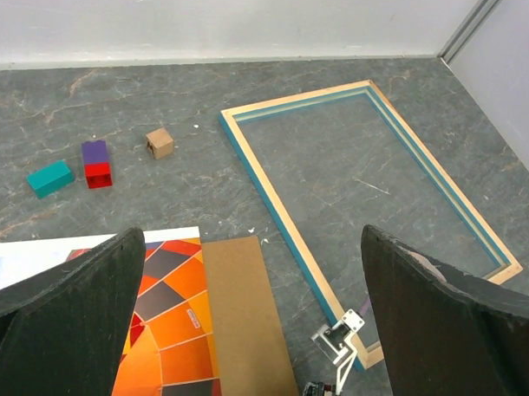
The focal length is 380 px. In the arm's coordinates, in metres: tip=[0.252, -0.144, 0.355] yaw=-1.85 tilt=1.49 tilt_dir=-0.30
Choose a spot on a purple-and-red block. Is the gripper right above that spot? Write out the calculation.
Purple-and-red block: pixel (95, 158)
Spot straight below the gripper: (188, 372)
Error right in the picture ~ -0.151 m
Error up in the picture ~ 0.256 m
Picture right, in the arm's axes = (cos(yaw), sin(yaw)) = (cos(-1.85), sin(-1.85)) = (-0.276, -0.961)
Picture up, in the arm's axes = (-sin(yaw), cos(yaw)) = (0.961, -0.276)
Move = error right * picture right + error up * picture up = -0.151 * (-0.276, -0.961) + 0.256 * (0.961, -0.276) = (0.288, 0.074) m
New position = tip + move = (0.252, -0.144) + (0.288, 0.074) = (0.540, -0.070) m
Distance to move = sqrt(0.288**2 + 0.074**2) = 0.297 m
Lined up (within 0.02 m)? 0.297 >= 0.02, so no
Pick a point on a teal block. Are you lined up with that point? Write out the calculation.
Teal block: pixel (52, 177)
Spot straight below the gripper: (188, 372)
Error right in the picture ~ -0.200 m
Error up in the picture ~ 0.225 m
Picture right, in the arm's axes = (cos(yaw), sin(yaw)) = (cos(-1.85), sin(-1.85)) = (-0.276, -0.961)
Picture up, in the arm's axes = (-sin(yaw), cos(yaw)) = (0.961, -0.276)
Move = error right * picture right + error up * picture up = -0.200 * (-0.276, -0.961) + 0.225 * (0.961, -0.276) = (0.271, 0.130) m
New position = tip + move = (0.252, -0.144) + (0.271, 0.130) = (0.523, -0.014) m
Distance to move = sqrt(0.271**2 + 0.130**2) = 0.301 m
Lined up (within 0.02 m)? 0.301 >= 0.02, so no
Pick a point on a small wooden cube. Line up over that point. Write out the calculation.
Small wooden cube: pixel (160, 142)
Spot straight below the gripper: (188, 372)
Error right in the picture ~ -0.071 m
Error up in the picture ~ 0.300 m
Picture right, in the arm's axes = (cos(yaw), sin(yaw)) = (cos(-1.85), sin(-1.85)) = (-0.276, -0.961)
Picture up, in the arm's axes = (-sin(yaw), cos(yaw)) = (0.961, -0.276)
Move = error right * picture right + error up * picture up = -0.071 * (-0.276, -0.961) + 0.300 * (0.961, -0.276) = (0.308, -0.015) m
New position = tip + move = (0.252, -0.144) + (0.308, -0.015) = (0.560, -0.159) m
Distance to move = sqrt(0.308**2 + (-0.015)**2) = 0.308 m
Lined up before the move (within 0.02 m)? 0.308 >= 0.02, so no
